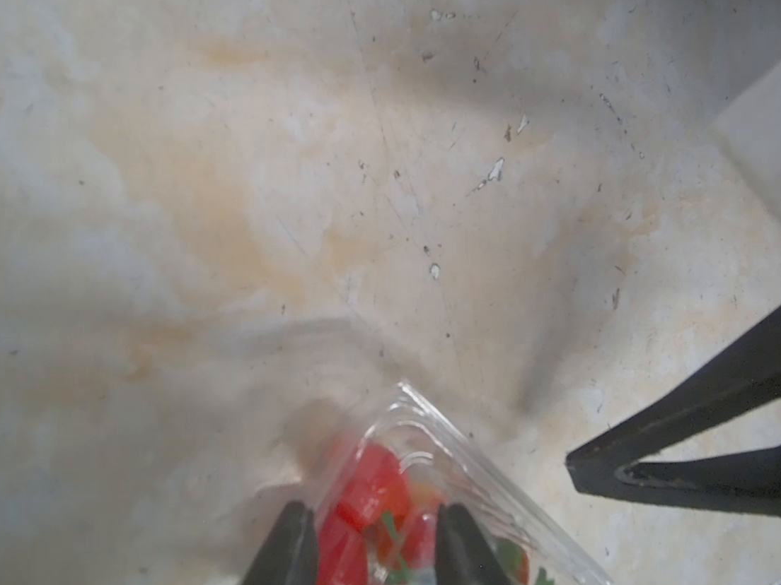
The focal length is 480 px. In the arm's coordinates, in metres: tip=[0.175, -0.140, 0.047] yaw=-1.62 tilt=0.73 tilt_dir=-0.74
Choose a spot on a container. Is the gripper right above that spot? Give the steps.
Container: pixel (469, 477)
Where the gripper would land: (293, 456)
Error right in the image ≈ 0.057 m
Error up in the image ≈ -0.015 m
Image right, in the arm's axes = (cos(yaw), sin(yaw)) = (cos(-1.62), sin(-1.62)) = (-0.049, -0.999)
Image up, in the arm's axes = (-sin(yaw), cos(yaw)) = (0.999, -0.049)
Move = error right × image right + error up × image up = 0.057 × (-0.049, -0.999) + (-0.015) × (0.999, -0.049) = (-0.018, -0.056) m
New position = tip + move = (0.175, -0.140) + (-0.018, -0.056) = (0.157, -0.196) m
Length of the move = √((-0.018)² + (-0.056)²) = 0.059 m
Lined up (within 0.02 m)? 0.059 ≥ 0.02, so no
